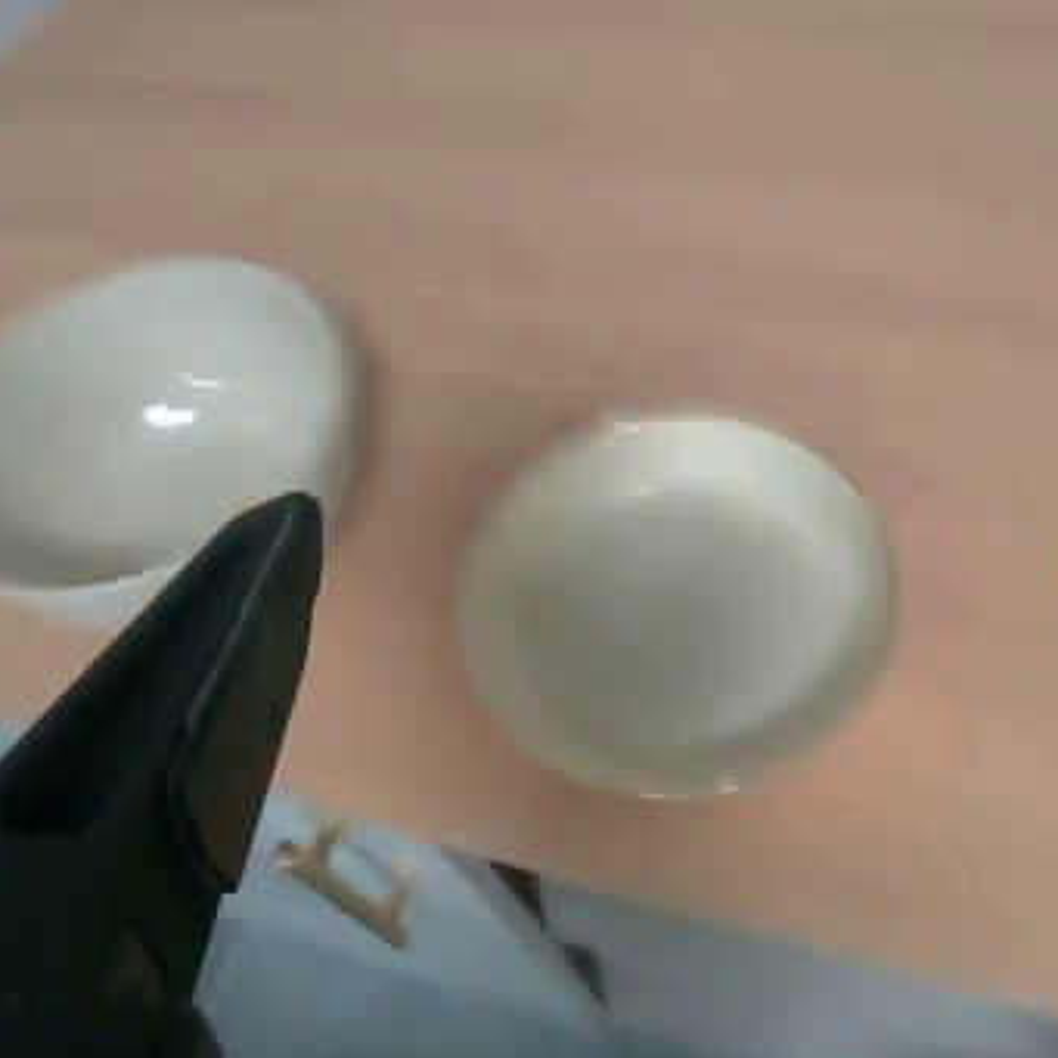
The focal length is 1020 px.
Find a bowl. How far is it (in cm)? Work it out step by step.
Location: (677, 575)
Opposite edges: (457, 606), (895, 606)
Apparent size = 895 − 457 = 438 px
Real size ≈ 14.7 cm
Depth = focal length × real size ÷ apparent size = 1020 × 14.7 ÷ 438 = 34.2 cm
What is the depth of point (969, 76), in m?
0.49
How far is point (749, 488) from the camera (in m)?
0.36
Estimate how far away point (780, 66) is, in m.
0.51
